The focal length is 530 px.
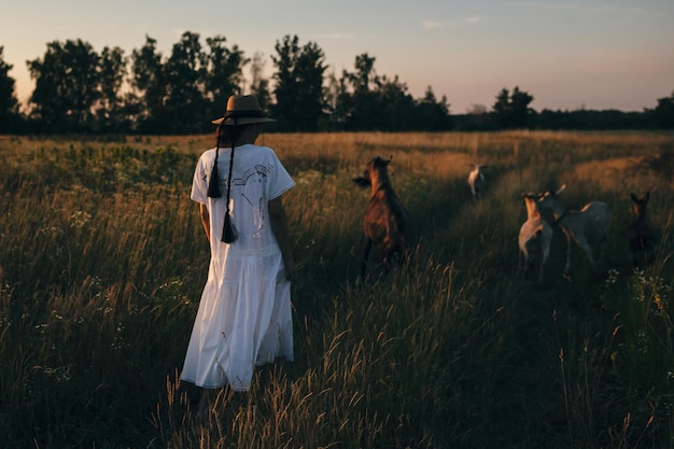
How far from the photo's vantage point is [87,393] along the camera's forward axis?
3408 mm

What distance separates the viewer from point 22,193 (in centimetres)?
732

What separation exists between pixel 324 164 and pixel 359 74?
210 ft

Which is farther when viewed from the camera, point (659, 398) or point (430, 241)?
point (430, 241)

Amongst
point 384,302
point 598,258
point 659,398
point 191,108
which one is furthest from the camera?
point 191,108

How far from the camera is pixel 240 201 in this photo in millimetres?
3180

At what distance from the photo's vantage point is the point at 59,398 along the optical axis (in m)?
3.27

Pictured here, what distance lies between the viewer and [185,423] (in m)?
3.24

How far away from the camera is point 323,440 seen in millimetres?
2668

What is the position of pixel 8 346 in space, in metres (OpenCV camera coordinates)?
(-2.12, 0.78, 3.42)

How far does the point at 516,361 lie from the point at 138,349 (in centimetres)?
300

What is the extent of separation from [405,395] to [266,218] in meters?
1.39

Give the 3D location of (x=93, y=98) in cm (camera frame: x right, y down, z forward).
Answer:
(-3026, -1563, 6581)

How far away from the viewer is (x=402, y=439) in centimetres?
298

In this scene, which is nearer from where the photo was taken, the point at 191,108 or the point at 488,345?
the point at 488,345

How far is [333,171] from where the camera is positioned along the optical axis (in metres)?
14.5

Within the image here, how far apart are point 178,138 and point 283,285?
30.2 meters

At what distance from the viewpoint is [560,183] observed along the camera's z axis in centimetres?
1393

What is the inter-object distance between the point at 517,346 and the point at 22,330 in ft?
12.7

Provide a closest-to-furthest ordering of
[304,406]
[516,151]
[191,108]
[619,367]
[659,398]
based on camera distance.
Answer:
1. [304,406]
2. [659,398]
3. [619,367]
4. [516,151]
5. [191,108]

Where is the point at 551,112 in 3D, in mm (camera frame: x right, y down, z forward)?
(28858, -15044, 71250)

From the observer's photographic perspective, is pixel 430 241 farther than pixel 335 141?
No

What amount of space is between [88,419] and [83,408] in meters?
0.09
